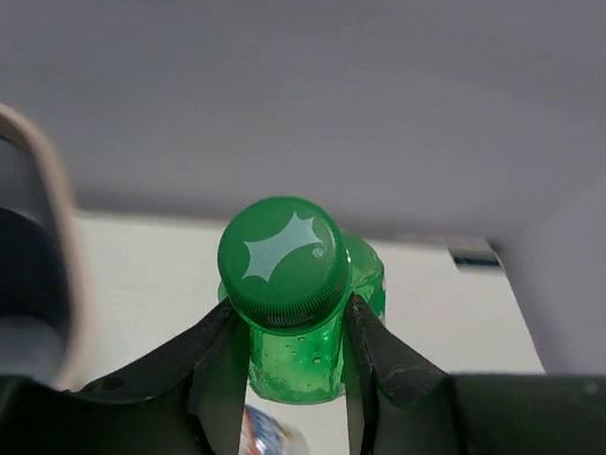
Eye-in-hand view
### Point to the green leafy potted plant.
This photo doesn't show any green leafy potted plant.

